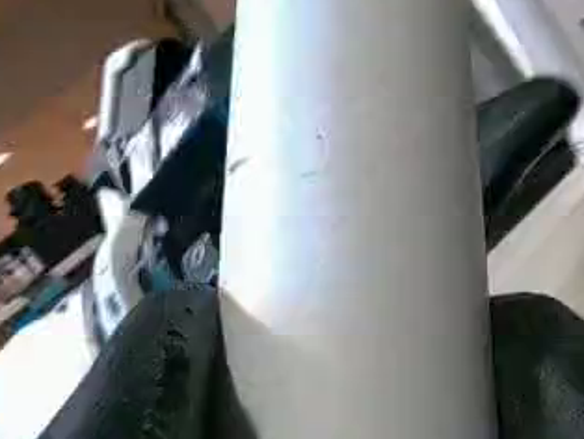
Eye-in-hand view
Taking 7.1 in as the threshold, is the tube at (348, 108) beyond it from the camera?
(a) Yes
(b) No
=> b
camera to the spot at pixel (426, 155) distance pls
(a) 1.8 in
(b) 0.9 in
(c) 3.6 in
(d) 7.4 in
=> c
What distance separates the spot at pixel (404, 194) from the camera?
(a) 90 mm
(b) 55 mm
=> a
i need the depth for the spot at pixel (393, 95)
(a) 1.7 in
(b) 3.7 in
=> b
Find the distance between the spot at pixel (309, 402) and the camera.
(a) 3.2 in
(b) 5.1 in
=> a
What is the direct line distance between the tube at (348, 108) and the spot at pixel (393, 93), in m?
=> 0.006 m
